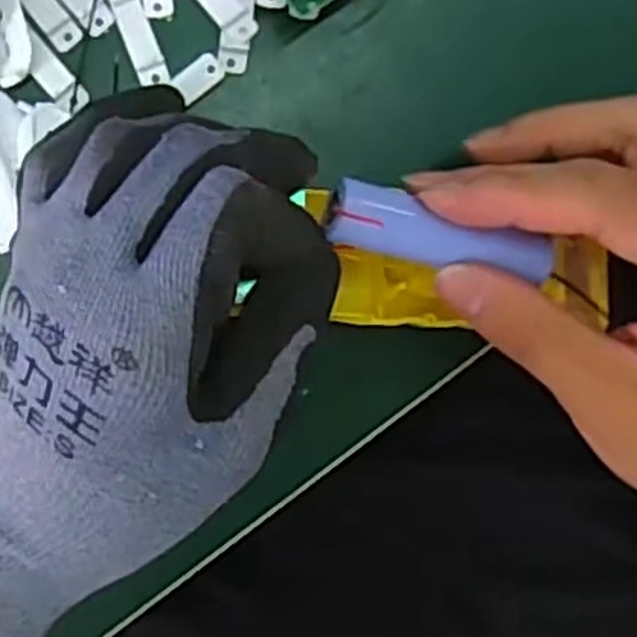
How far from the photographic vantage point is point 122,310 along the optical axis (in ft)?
0.676

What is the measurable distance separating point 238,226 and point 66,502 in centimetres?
8.3

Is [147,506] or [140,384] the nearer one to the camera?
[140,384]

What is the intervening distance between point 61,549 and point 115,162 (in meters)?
0.102

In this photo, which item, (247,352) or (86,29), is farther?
(86,29)

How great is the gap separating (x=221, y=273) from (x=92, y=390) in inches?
1.66

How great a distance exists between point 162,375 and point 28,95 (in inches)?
4.49

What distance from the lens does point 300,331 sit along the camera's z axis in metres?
0.243

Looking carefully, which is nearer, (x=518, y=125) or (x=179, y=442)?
(x=179, y=442)

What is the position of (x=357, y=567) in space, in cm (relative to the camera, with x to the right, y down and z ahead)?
(1.4, 9.9, 36.3)

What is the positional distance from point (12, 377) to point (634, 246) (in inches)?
6.36

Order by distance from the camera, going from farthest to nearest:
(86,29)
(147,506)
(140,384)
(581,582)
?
(581,582)
(86,29)
(147,506)
(140,384)

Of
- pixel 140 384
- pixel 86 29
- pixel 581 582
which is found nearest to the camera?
pixel 140 384

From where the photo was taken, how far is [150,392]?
0.210 m

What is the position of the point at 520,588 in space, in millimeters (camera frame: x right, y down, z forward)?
(70, 96, 332)

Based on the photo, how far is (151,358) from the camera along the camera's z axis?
8.14 inches

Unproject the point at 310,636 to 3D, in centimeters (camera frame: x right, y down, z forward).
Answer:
(-0.5, 12.9, 37.0)

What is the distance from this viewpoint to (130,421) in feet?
0.694

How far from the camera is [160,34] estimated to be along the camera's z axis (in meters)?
0.277

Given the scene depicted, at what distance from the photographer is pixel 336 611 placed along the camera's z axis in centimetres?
36.7

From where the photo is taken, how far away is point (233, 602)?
1.233 feet

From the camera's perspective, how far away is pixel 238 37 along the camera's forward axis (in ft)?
0.909

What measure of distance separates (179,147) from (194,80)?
60mm
